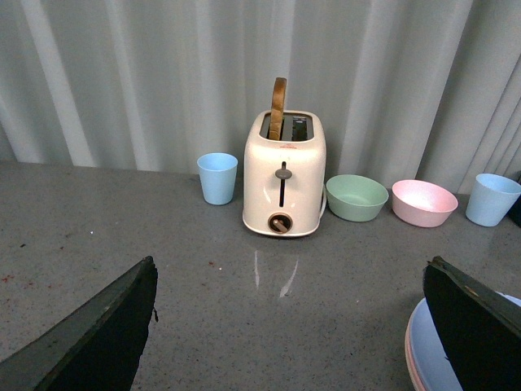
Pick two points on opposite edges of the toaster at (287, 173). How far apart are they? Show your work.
Real size ≈ 12.3 cm
Edge pixels: (243, 172), (324, 174)
Size in the image = √((324 − 243)² + (174 − 172)²) = 81 px
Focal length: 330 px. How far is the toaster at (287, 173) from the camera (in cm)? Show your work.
Depth = focal length × real size / size in the image = 330 × 12.3 / 81 = 50.1 cm
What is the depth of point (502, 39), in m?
0.53
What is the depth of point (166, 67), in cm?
65.2
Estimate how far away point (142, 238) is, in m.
0.55
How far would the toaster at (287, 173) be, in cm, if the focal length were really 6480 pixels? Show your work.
Depth = focal length × real size / size in the image = 6480 × 12.3 / 81 = 984.0 cm
